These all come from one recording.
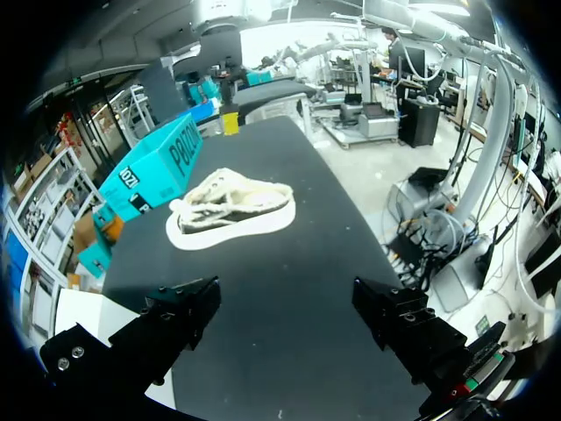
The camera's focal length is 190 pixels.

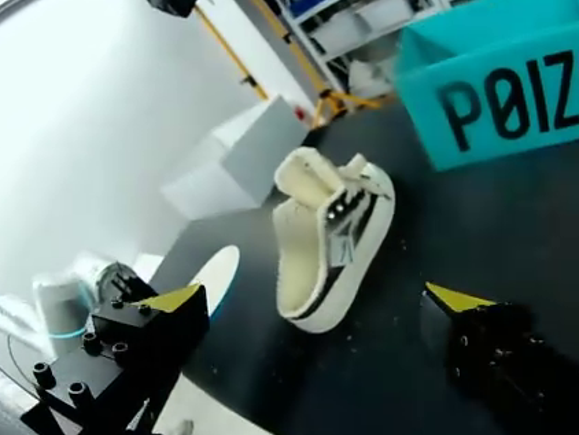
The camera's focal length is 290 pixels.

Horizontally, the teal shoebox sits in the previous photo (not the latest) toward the left.
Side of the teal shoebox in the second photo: right.
